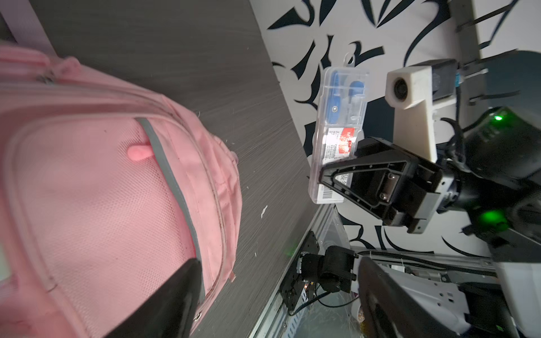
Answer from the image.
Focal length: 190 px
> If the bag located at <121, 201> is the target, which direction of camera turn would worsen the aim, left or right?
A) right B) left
A
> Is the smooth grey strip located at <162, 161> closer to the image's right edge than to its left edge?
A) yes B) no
B
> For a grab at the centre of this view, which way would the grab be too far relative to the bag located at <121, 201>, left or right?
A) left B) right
B
